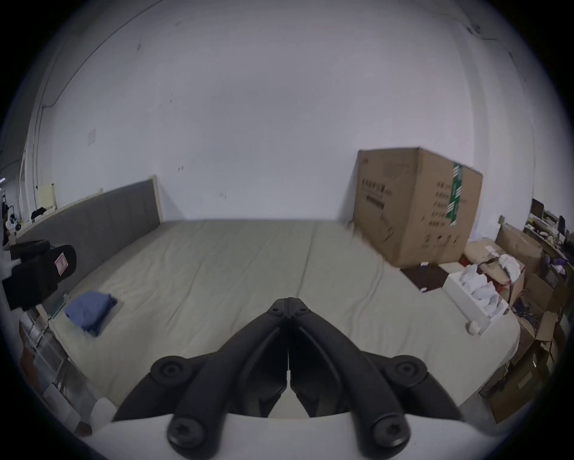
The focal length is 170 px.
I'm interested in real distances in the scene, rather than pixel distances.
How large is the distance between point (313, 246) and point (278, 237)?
0.19m

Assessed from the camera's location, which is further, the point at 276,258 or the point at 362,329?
the point at 276,258

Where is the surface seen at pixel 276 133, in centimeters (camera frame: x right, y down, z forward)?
(-6.6, -61.9, 97.9)

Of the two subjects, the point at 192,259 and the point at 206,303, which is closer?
the point at 206,303

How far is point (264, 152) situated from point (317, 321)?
1.11m

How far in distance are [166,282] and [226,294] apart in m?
0.26

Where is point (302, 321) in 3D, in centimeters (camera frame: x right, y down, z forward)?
(0.8, 4.6, 7.8)

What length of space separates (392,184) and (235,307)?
0.79m

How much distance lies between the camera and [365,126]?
935mm

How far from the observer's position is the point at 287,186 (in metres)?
1.11

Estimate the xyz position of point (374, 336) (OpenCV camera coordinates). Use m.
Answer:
(0.226, 0.273, 0.345)

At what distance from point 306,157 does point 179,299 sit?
3.376ft

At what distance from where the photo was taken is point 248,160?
1.04m

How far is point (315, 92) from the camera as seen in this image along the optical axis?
86.1cm

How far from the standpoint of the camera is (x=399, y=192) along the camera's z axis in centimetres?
60.7

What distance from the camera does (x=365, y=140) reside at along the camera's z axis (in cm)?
97.3

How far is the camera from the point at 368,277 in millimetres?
576

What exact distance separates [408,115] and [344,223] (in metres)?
1.00

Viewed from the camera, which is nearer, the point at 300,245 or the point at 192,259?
the point at 192,259

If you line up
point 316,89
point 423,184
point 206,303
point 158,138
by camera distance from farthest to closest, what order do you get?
1. point 158,138
2. point 316,89
3. point 423,184
4. point 206,303

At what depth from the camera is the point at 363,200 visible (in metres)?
1.00

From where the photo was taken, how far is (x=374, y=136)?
957 millimetres

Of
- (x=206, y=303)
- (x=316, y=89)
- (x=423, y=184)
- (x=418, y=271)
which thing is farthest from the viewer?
(x=316, y=89)
